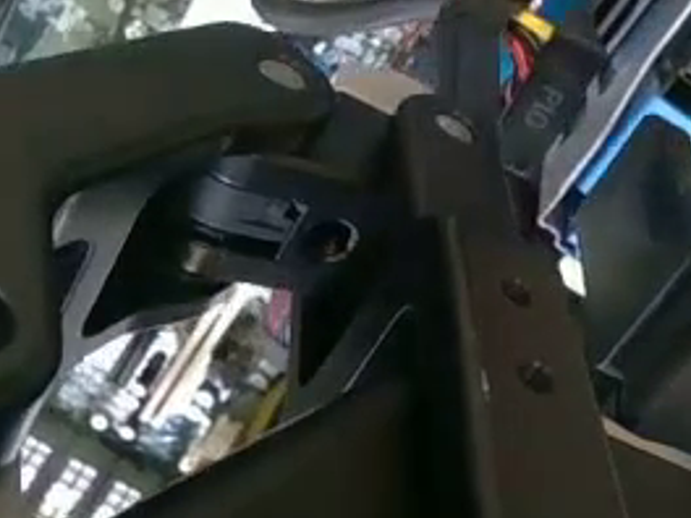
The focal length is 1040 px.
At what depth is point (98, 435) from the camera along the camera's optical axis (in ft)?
1.50

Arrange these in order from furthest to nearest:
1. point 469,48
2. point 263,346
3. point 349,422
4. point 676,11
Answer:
point 263,346 → point 676,11 → point 469,48 → point 349,422

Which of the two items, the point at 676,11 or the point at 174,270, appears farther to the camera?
the point at 676,11

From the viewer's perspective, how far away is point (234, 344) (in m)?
0.42

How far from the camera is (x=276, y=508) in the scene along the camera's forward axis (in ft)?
0.25

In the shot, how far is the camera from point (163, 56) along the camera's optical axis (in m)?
0.10

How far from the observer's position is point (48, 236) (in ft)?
0.27

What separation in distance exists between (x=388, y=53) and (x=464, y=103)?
0.23 m

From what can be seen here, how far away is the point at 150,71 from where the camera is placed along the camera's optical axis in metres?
0.10

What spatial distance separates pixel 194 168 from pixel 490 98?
0.128 feet

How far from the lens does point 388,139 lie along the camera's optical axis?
11.4 centimetres

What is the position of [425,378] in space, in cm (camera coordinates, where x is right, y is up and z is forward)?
(0.7, -1.0, 8.7)

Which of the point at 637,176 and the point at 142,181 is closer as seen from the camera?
the point at 142,181

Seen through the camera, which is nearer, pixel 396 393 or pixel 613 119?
pixel 396 393

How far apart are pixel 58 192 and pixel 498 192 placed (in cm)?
4.2

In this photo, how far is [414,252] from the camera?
0.318 feet

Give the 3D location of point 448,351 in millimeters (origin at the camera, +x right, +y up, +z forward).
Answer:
(8, -7, 84)

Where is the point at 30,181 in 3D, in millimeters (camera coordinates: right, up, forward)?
(-24, 6, 86)

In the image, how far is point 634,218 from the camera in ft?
0.46

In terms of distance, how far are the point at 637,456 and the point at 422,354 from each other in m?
0.02

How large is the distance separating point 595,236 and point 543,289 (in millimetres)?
59

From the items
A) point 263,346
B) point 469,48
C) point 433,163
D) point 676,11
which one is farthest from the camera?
point 263,346

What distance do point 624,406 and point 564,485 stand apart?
0.04 m
